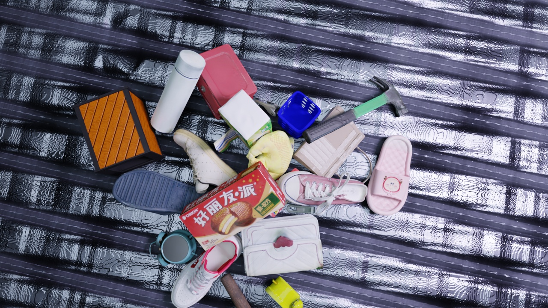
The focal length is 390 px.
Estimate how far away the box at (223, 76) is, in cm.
103.4
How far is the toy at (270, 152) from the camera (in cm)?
100.1
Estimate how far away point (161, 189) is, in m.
0.983
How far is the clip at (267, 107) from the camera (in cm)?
106.2
